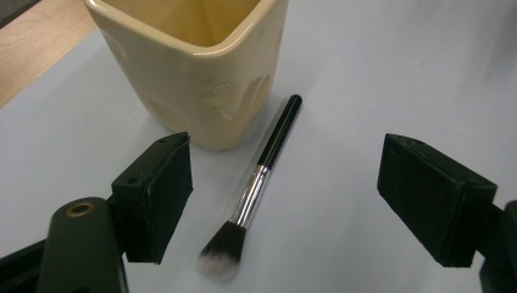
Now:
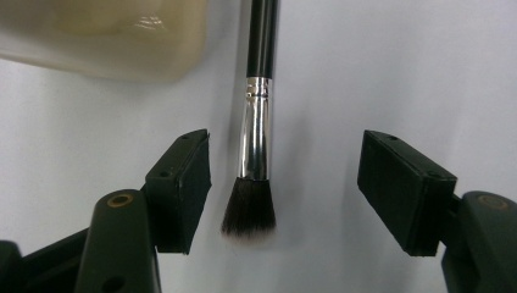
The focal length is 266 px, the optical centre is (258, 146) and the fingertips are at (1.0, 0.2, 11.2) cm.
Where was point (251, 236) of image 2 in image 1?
[221, 259]
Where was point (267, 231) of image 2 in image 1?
[234, 263]
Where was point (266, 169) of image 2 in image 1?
[248, 221]
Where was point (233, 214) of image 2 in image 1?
[214, 242]
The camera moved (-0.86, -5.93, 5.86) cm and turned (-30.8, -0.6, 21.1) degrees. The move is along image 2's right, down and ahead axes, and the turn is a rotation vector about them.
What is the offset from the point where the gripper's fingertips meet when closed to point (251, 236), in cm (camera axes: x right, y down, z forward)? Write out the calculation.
Match in image 1: (221, 259)
Lens distortion: small
With the camera's turn undone = (221, 259) rotated by (30.8, 0.6, -21.1) degrees = (241, 117)
Disparity in y = 117 - 236 = -119 px
Pixels from centre = 117 - 146 = -29 px
Depth = (focal length · move down - pixels from centre · move ahead) / disparity = (266 · (-5.93) - (-29) · 5.86) / (-119) = (-1577.38 - (-169.94)) / (-119) = -1407.44 / (-119) = 11.8 cm
Right of the camera = (x - centre x) · depth / focal length = (251 - 258) · 11.8 / 266 = -0.3 cm
Down from the camera = (y - centre y) · depth / focal length = (236 - 146) · 11.8 / 266 = 4.0 cm
From the fingertips = (right, down, depth) - fingertips = (-0.3, 4.0, 11.8) - (1.0, 0.2, 11.2) = (-1.3, 3.8, 0.6) cm
Between the fingers? no
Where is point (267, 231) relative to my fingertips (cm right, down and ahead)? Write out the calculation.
Match in image 1: (234, 263)
Lens distortion: small
With the camera's turn undone = (234, 263) rotated by (30.8, 0.6, -21.1) degrees = (254, 116)
Disparity in y = 116 - 231 = -115 px
Pixels from centre = 116 - 146 = -30 px
Depth = (focal length · move down - pixels from centre · move ahead) / disparity = (266 · (-5.93) - (-30) · 5.86) / (-115) = (-1577.38 - (-175.8)) / (-115) = -1401.58 / (-115) = 12.2 cm
Right of the camera = (x - centre x) · depth / focal length = (267 - 258) · 12.2 / 266 = 0.4 cm
Down from the camera = (y - centre y) · depth / focal length = (231 - 146) · 12.2 / 266 = 3.9 cm
From the fingertips = (right, down, depth) - fingertips = (0.4, 3.9, 12.2) - (1.0, 0.2, 11.2) = (-0.6, 3.7, 1.0) cm
Between the fingers? no
